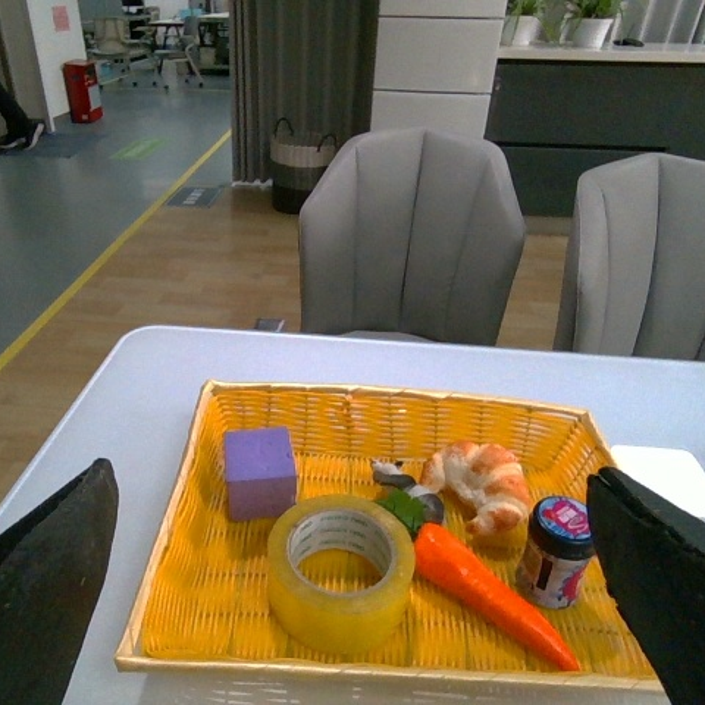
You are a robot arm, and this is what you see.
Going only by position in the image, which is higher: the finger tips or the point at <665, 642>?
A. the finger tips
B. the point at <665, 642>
A.

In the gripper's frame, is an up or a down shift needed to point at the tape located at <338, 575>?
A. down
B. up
A.

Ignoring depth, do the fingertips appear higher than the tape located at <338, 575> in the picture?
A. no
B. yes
B.

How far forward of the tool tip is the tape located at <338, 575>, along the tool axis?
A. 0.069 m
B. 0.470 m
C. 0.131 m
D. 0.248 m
D.

